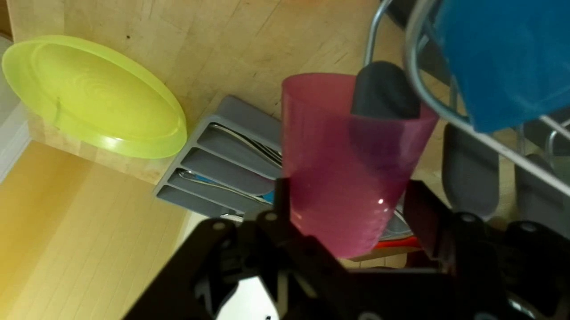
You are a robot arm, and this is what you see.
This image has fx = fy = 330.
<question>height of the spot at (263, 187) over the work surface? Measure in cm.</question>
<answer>Its height is 2.9 centimeters.</answer>
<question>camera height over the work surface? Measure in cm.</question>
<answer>The camera is at 22.2 centimeters.</answer>
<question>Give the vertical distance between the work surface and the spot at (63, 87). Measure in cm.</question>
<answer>It's 0.0 centimeters up.</answer>
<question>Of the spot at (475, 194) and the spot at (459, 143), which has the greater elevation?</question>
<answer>It's the spot at (475, 194).</answer>
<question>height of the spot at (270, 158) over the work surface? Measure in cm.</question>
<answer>It's 3.0 centimeters up.</answer>
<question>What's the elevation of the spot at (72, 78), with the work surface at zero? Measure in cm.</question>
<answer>It's 0.0 centimeters up.</answer>
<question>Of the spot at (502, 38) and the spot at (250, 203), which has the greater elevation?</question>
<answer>It's the spot at (502, 38).</answer>
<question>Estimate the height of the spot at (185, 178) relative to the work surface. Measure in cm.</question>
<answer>Its height is 3.0 centimeters.</answer>
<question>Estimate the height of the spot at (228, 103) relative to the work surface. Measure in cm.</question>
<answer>Its height is 1.7 centimeters.</answer>
